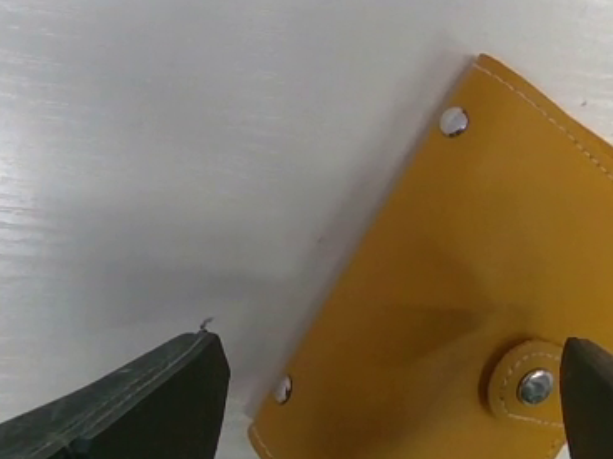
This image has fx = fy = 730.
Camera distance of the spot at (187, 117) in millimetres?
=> 156
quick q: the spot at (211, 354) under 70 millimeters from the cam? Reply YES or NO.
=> NO
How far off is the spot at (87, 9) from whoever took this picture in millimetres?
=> 147
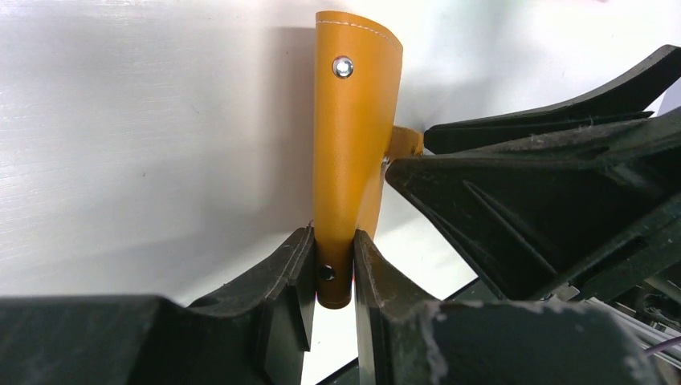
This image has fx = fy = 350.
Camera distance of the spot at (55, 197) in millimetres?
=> 108
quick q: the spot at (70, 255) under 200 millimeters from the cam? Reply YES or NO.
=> YES
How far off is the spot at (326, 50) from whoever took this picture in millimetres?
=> 110
